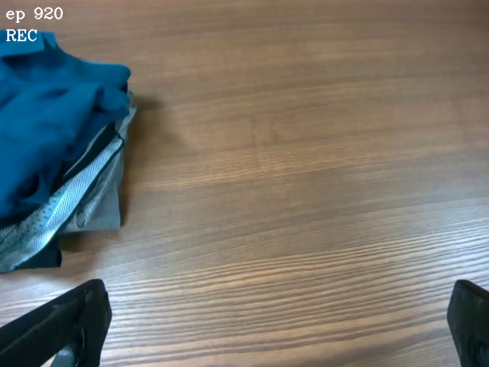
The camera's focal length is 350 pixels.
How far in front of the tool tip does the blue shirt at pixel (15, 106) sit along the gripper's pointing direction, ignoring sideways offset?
0.293 m
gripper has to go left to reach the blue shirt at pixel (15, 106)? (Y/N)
Y
